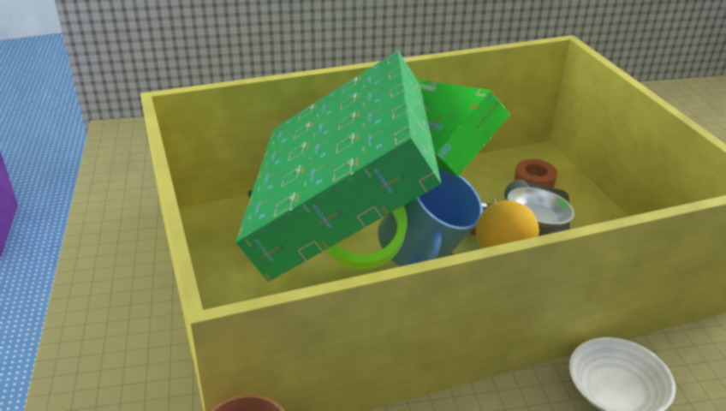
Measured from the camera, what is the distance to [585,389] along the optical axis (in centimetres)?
73.0

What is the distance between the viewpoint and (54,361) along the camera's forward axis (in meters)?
0.755

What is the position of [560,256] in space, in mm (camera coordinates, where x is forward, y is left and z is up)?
(674, -183, -47)

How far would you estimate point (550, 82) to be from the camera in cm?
105.8

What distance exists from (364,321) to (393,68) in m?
0.314

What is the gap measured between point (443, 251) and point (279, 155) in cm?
20.9

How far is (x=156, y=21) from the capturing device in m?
1.078

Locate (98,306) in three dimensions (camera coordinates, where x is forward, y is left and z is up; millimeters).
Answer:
(821, 299, -114)

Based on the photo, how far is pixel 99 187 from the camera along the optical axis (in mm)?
1005

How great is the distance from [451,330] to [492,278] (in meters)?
0.065

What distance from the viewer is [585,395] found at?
0.703 metres

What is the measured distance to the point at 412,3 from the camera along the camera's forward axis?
1135mm

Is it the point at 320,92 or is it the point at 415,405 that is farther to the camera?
the point at 320,92

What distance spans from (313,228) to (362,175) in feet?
0.222

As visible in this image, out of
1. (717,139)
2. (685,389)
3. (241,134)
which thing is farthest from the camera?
(241,134)

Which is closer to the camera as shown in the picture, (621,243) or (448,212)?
(621,243)

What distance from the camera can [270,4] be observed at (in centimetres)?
109.4
